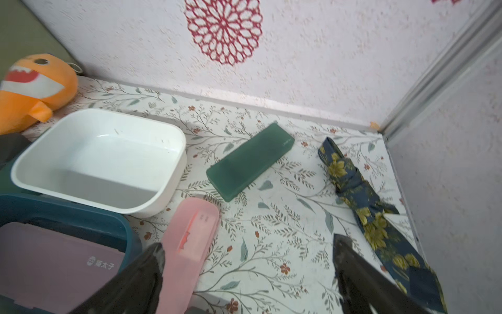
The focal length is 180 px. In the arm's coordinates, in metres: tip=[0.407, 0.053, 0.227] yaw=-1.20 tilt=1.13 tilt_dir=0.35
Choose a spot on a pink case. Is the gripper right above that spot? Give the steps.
Pink case: pixel (189, 234)
Going straight down, the gripper lands at: (241, 283)
Offset right in the picture ~ -0.088 m
Offset up in the picture ~ 0.058 m
Picture right, in the arm's axes = (cos(yaw), sin(yaw)) = (cos(-1.20), sin(-1.20)) = (0.362, -0.932)
Picture up, in the arm's axes = (-sin(yaw), cos(yaw)) = (0.932, 0.362)
Move = offset right * picture right + offset up * picture up = -0.088 * (0.362, -0.932) + 0.058 * (0.932, 0.362) = (0.022, 0.103) m
New position = tip + move = (0.407, 0.053) + (0.022, 0.103) = (0.429, 0.156) m
Length of the move = sqrt(0.022**2 + 0.103**2) = 0.105 m
Lined up (within 0.02 m)? 0.105 >= 0.02, so no
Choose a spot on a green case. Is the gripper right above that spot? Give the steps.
Green case: pixel (230, 174)
Going straight down, the gripper lands at: (241, 283)
Offset right in the picture ~ -0.028 m
Offset up in the picture ~ 0.161 m
Picture right, in the arm's axes = (cos(yaw), sin(yaw)) = (cos(-1.20), sin(-1.20)) = (0.362, -0.932)
Picture up, in the arm's axes = (-sin(yaw), cos(yaw)) = (0.932, 0.362)
Move = offset right * picture right + offset up * picture up = -0.028 * (0.362, -0.932) + 0.161 * (0.932, 0.362) = (0.140, 0.084) m
New position = tip + move = (0.407, 0.053) + (0.140, 0.084) = (0.547, 0.137) m
Length of the move = sqrt(0.140**2 + 0.084**2) = 0.163 m
Lined up (within 0.02 m)? 0.163 >= 0.02, so no
